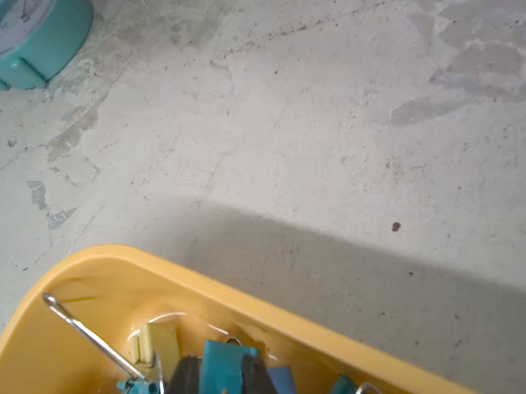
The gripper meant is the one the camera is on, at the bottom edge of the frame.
depth of the clock (centimetres):
30.2
wrist frame vert delta from the tool axis to the clock (centimetres; count down as positive):
-8.1
the clock side-to-side offset relative to the gripper (centimetres; use signs: + is right):
-17.4
